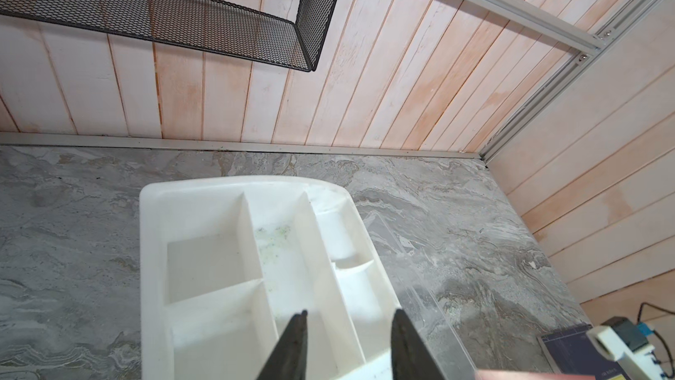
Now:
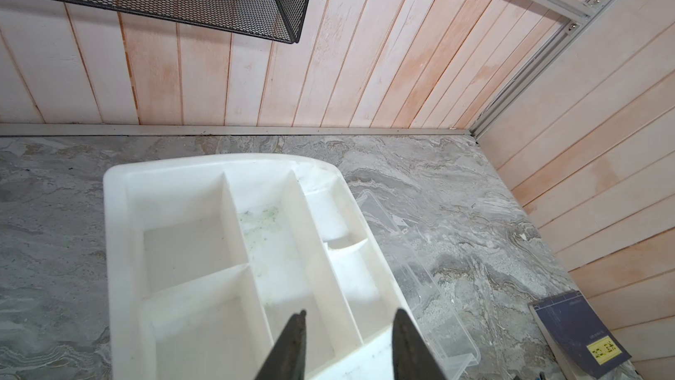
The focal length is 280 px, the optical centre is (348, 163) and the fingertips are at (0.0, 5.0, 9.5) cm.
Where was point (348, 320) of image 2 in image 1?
[352, 339]
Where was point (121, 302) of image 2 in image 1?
[151, 307]
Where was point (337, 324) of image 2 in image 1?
[341, 342]
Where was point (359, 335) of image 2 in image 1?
[361, 354]
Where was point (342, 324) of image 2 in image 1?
[346, 342]
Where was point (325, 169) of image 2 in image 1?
[335, 191]
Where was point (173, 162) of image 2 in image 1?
[199, 182]
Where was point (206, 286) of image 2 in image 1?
[222, 299]
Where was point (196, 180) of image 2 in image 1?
[218, 199]
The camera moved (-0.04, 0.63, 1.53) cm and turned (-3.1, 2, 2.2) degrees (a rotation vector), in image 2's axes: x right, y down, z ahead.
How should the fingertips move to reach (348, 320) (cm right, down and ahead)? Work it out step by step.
Match in image 1: (352, 339)
Lens distortion: small
Corrected for the turn = (352, 339) rotated by (3.1, -2, -2.2) degrees = (349, 318)
Parallax in y = 318 − 320 = -2 px, too small to triangulate
Depth ≈ 18.2 cm
Right of the camera ≈ 0.0 cm
Down from the camera ≈ 9.6 cm
From the fingertips = (right, down, depth) − fingertips = (0.0, 9.6, 18.2) − (0.0, 5.0, 9.5) = (0.0, 4.6, 8.7) cm
Between the fingers? no
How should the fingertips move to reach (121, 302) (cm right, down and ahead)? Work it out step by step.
Match in image 1: (151, 307)
Lens distortion: small
Corrected for the turn = (151, 307) rotated by (3.1, -2, -2.2) degrees = (147, 299)
Parallax in x = 147 − 121 = 26 px
Pixels from centre = 147 − 348 = -201 px
Depth = (focal length × move right − pixels from centre × move ahead) ÷ parallax = (280 × (-0.04) − (-201) × 1.53) ÷ 26 = (-11.2 − (-307.53)) ÷ 26 = 296.33 ÷ 26 = 11.4 cm
Right of the camera ≈ -9.3 cm
Down from the camera ≈ 5.3 cm
From the fingertips = (right, down, depth) − fingertips = (-9.3, 5.3, 11.4) − (0.0, 5.0, 9.5) = (-9.3, 0.3, 1.9) cm
Between the fingers? no
